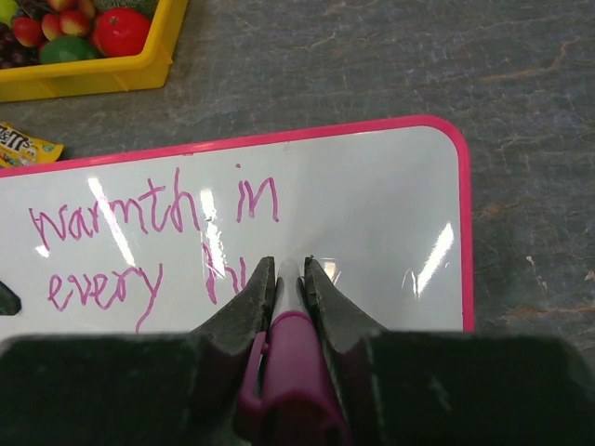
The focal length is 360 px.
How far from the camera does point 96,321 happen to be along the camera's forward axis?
0.255 m

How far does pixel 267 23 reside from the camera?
52.5 cm

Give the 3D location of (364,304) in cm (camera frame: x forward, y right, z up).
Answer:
(21.9, 4.2, -4.9)

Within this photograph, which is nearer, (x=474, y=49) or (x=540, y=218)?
(x=540, y=218)

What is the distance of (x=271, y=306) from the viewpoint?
0.108 m

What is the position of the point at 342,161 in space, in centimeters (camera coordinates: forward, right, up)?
(20.6, 2.6, 3.5)

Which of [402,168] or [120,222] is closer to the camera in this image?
[402,168]

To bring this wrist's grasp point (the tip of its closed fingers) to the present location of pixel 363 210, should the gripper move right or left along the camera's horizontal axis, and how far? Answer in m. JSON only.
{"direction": "right", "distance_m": 0.041}

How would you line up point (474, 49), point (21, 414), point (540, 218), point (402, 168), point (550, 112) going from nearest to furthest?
point (21, 414) → point (402, 168) → point (540, 218) → point (550, 112) → point (474, 49)

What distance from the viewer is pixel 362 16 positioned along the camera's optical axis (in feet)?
1.627

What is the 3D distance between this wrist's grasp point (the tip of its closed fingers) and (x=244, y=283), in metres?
0.088

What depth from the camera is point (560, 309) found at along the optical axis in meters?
0.309

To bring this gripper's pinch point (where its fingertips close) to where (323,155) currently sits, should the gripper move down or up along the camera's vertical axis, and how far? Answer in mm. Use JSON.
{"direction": "up", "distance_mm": 57}

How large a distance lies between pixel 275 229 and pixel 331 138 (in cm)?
6.3

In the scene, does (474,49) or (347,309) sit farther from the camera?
(474,49)

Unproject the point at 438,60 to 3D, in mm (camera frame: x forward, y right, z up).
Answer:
(441, 174, 199)

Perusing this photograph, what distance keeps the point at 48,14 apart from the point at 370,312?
61.8 centimetres

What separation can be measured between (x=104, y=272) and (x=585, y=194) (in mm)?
424

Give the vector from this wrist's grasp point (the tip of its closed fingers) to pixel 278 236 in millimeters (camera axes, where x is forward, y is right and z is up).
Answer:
(71, -8, 10)

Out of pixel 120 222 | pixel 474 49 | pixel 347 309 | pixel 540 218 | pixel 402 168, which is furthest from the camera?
pixel 474 49

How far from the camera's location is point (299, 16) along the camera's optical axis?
1.702 ft

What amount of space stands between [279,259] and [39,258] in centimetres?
17.4

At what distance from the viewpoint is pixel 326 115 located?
17.25 inches

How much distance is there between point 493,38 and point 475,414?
1.730 ft

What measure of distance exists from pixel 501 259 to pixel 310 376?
328 millimetres

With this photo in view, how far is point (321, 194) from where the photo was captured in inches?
8.32

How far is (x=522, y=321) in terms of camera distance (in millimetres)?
311
